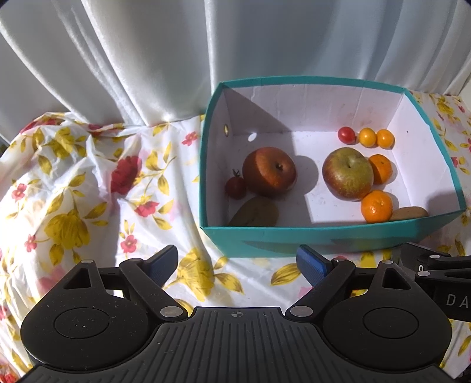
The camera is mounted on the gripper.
Assuming the lens faces north, is the green-red apple at (347, 173) west or east of the dark cherry tomato at (235, 186)?

east

Would a gripper starting at the left edge of the image have more or less risk of hitting the teal box at (323, 239) than one at the right edge?

less

Assuming x increases rightward, does the teal box at (323, 239) have a smaller x-coordinate than the image's centre pixel?

no

Suppose the right side of the image were blacked out. Would the part of the floral cloth at (88, 191) be hidden?

no

Sweeping the dark cherry tomato at (235, 186) farther from the green-red apple at (347, 173): fingers go on which side of the dark cherry tomato at (235, 186), left or right, in the camera view?

right

